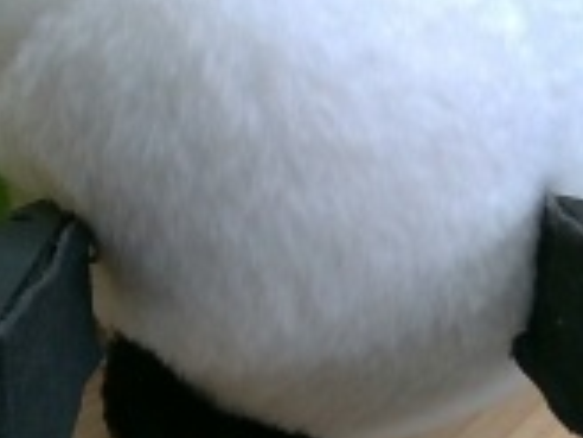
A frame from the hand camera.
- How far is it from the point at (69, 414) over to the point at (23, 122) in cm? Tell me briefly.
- distance from the point at (69, 414) to the point at (23, 122) is roughly 4.0cm
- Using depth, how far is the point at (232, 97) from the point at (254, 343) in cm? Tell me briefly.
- Measured point to point, the point at (232, 97) and the point at (254, 343) are 3.5cm apart.
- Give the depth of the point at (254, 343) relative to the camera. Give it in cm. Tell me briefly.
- The z-distance from the camera to the point at (254, 343) is 11.0cm.
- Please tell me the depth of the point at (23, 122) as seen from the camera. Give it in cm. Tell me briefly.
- The estimated depth of the point at (23, 122) from the camera is 10.1cm.
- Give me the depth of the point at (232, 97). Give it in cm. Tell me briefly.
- The distance between the lens and the point at (232, 97) is 9.9cm.
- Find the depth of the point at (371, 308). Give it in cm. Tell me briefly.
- The point at (371, 308) has a depth from the camera of 10.9cm.
